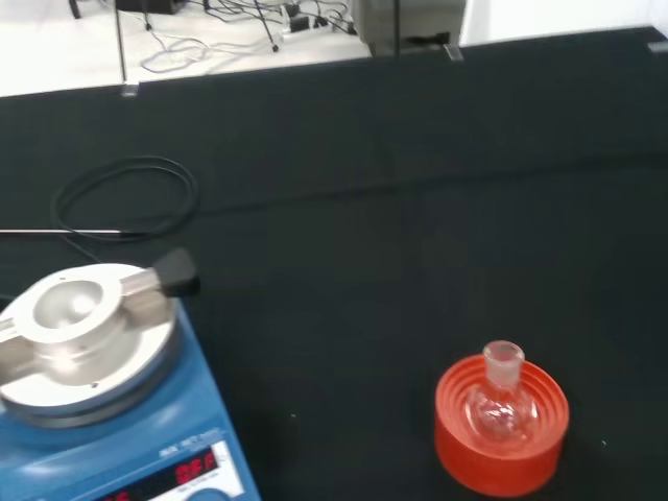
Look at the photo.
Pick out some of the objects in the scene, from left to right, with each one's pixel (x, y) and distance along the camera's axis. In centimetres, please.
- black coiled cable: [62, 201]; 76.8 cm
- blue hotplate stirrer: [109, 390]; 45.5 cm
- orange flask stand: [491, 471]; 45.1 cm
- glass round-bottom flask: [499, 412]; 46.5 cm

